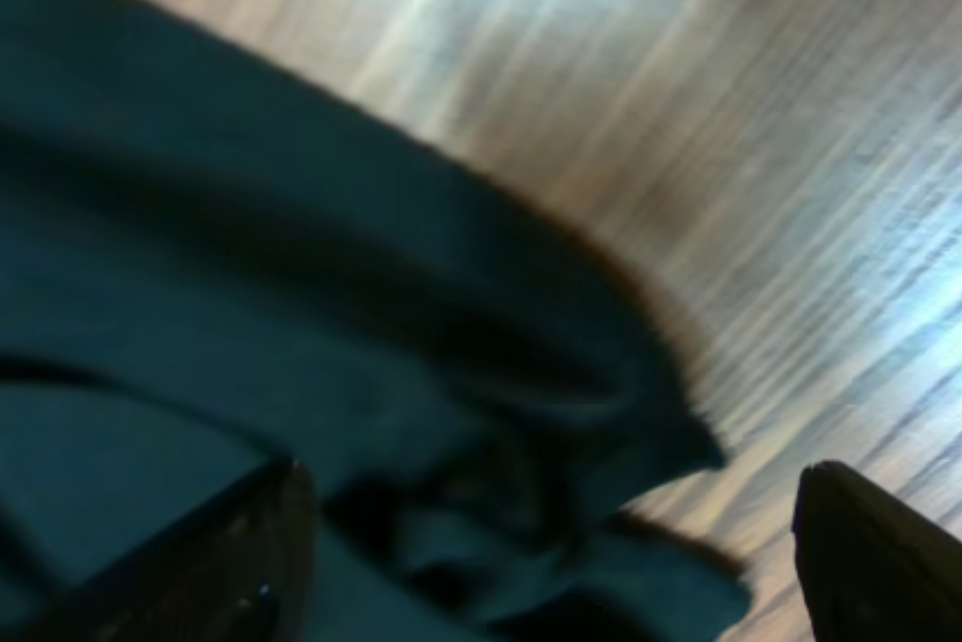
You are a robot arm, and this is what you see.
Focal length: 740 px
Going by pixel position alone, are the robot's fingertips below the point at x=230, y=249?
yes

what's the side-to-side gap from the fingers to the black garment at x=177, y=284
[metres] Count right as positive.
-0.078

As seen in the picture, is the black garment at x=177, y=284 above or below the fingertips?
above

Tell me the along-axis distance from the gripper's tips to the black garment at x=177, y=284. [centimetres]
6.1

